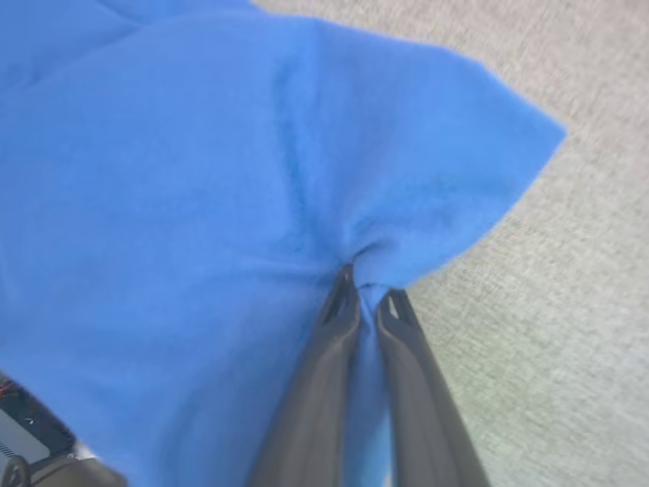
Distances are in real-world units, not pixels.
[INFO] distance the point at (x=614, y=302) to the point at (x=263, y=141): 14 cm
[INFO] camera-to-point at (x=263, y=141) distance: 13 cm
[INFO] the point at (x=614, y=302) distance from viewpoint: 10 cm
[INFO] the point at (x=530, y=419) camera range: 11 cm
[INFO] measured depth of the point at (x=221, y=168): 13 cm
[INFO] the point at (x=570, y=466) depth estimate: 11 cm
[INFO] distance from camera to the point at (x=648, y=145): 10 cm
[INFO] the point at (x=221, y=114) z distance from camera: 13 cm
